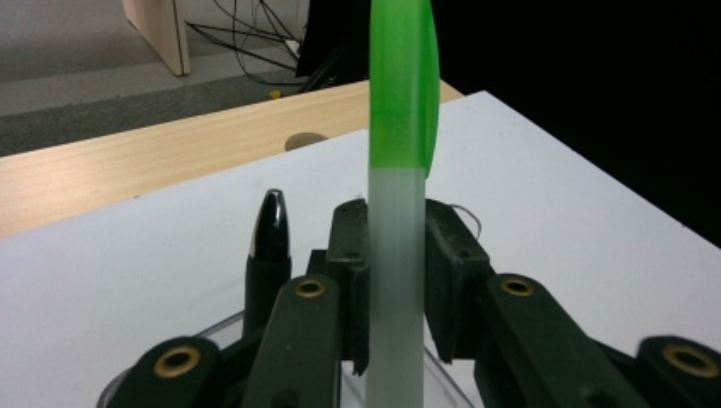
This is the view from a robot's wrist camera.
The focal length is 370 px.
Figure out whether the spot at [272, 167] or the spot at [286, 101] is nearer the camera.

the spot at [272, 167]

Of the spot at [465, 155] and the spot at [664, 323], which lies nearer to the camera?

the spot at [664, 323]

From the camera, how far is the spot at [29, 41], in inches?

about 57.4 in

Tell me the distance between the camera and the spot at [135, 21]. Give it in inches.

about 64.7 in

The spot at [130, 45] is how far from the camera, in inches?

about 62.8 in

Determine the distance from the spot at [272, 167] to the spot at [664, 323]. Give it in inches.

about 12.2 in

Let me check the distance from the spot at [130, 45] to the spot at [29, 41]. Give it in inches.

about 13.4 in

